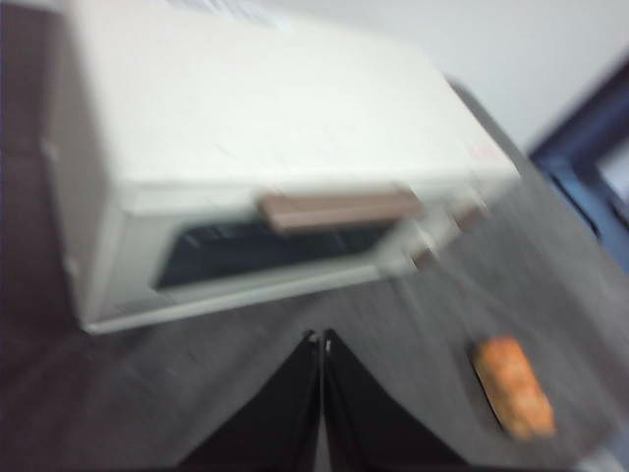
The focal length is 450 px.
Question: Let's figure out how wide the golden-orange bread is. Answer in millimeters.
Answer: 56 mm

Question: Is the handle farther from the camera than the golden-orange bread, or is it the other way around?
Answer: the golden-orange bread

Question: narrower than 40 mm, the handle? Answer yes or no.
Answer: yes

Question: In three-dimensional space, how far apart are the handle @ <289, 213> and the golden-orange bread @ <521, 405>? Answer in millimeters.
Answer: 361 mm

